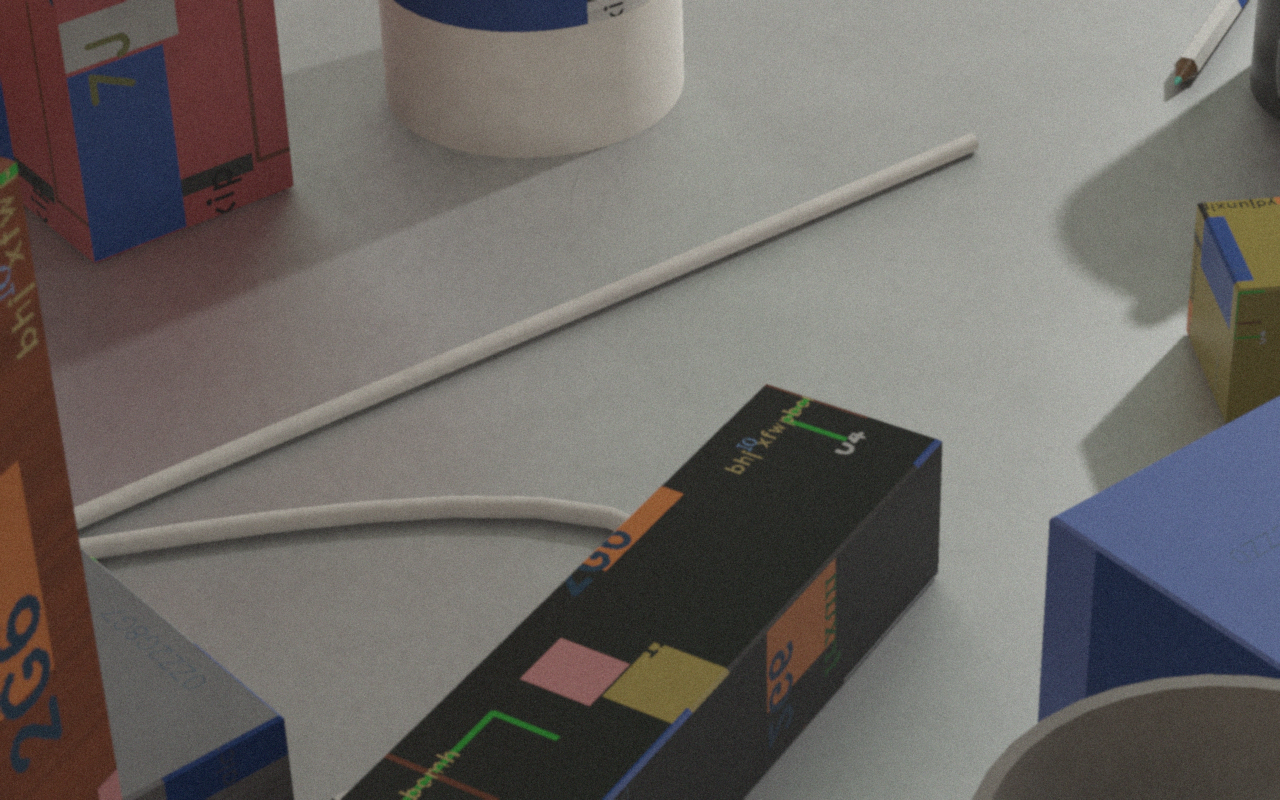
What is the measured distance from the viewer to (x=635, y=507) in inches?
29.19

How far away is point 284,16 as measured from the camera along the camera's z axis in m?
0.954

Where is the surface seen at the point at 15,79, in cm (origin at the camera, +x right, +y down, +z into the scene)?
(-16.8, -8.6, 83.4)

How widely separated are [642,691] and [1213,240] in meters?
0.218

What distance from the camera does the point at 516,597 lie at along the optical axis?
0.714 metres

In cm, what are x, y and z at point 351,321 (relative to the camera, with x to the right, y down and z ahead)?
(-7.6, -2.1, 81.2)

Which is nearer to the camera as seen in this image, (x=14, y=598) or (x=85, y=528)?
(x=14, y=598)

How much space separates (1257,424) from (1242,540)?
0.040 metres

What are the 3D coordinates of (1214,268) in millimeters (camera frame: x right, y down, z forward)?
(141, -32, 761)

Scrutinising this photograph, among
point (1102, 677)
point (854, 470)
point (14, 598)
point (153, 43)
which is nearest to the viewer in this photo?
point (14, 598)

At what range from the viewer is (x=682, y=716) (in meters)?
0.618

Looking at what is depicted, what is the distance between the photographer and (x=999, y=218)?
2.772 feet

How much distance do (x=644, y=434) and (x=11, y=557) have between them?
0.385 m

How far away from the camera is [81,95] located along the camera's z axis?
2.659 feet

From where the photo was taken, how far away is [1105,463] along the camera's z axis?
2.462 ft

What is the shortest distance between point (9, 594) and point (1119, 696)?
0.694ft

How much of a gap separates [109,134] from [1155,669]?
1.133 ft

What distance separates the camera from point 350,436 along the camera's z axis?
769 millimetres

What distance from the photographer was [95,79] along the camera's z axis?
2.661ft

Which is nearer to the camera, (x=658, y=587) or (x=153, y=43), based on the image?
(x=658, y=587)

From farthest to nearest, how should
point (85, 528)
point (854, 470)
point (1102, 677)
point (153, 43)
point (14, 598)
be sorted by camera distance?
1. point (153, 43)
2. point (85, 528)
3. point (854, 470)
4. point (1102, 677)
5. point (14, 598)

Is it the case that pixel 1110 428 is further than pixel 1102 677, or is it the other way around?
pixel 1110 428

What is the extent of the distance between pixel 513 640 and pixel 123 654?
0.261 feet
